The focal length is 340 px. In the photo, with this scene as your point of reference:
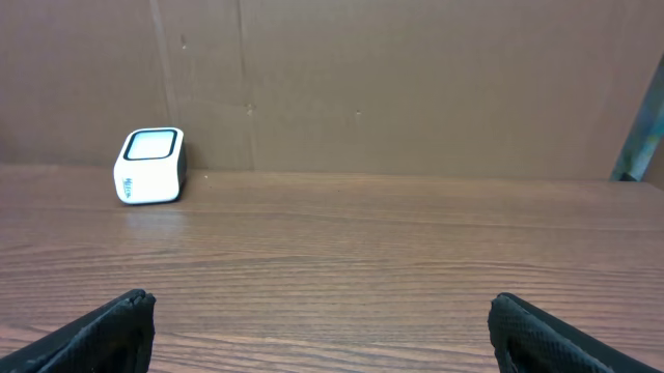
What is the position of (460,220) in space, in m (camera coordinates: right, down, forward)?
(0.189, 0.051, 0.484)

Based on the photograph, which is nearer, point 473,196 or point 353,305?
point 353,305

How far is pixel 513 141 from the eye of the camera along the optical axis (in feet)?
1.95

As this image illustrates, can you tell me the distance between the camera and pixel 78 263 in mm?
392

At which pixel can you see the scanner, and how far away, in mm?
[151,167], 498 mm

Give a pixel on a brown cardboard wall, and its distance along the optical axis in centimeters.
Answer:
[415,83], 56.4 centimeters

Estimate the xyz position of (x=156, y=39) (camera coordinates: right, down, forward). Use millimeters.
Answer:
(-289, -243, 559)

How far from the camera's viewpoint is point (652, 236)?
0.45 m

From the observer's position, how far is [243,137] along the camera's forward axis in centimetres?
62.3

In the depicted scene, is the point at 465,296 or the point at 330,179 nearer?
the point at 465,296

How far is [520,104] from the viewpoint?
56.7 centimetres

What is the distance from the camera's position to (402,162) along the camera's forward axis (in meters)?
0.62

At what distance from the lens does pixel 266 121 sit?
1.994 feet

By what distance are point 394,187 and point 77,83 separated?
1.961ft

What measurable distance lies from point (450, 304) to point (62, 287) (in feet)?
1.33

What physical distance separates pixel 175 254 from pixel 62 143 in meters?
0.45

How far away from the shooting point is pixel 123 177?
49.1cm

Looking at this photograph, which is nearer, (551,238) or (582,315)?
(582,315)

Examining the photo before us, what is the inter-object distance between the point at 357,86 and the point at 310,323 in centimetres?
39.8
